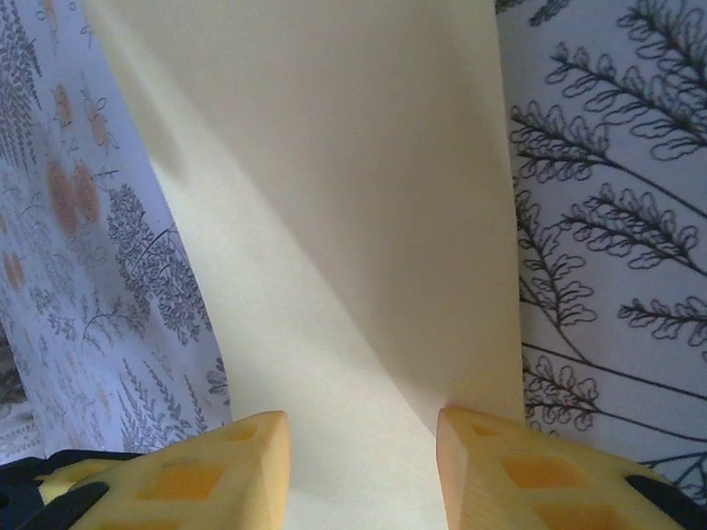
how far away is the paper at column 333, row 217 from the camera in this shot
(in mm) Leave out the unit.
=> 100
Does the camera see the surface at column 254, row 199 at a greater distance than the surface at column 609, row 203?
=> Yes
Tell me if the surface at column 656, row 375 is farther away than the surface at column 344, row 475.
=> No
Distance, the paper at column 333, row 217 to the surface at column 609, row 203? (in mm) Leave out the unit.
=> 55
Of the two, the surface at column 51, row 140 and the surface at column 356, row 461, which is closest to the camera?
=> surface at column 356, row 461
is the camera less than 30 mm away from the surface at column 498, row 105
=> No
Quick check: how far is the surface at column 656, row 375 from the surface at column 254, row 199? (in mm) Leave out the unit.
=> 95
